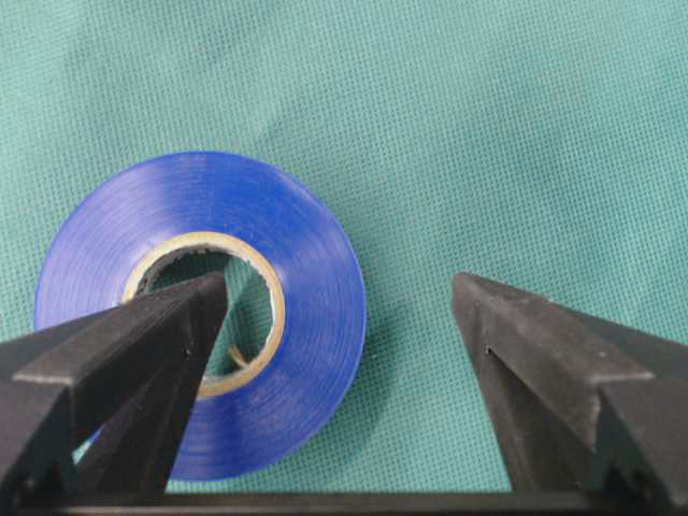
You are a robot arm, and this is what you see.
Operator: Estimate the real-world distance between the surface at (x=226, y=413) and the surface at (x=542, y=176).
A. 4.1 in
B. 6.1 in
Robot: A
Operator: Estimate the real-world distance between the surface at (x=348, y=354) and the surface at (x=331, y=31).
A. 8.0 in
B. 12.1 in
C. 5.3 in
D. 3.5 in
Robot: D
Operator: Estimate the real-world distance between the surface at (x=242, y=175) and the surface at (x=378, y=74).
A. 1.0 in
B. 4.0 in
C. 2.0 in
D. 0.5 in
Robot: C
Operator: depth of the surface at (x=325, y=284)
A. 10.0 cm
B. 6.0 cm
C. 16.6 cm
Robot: C
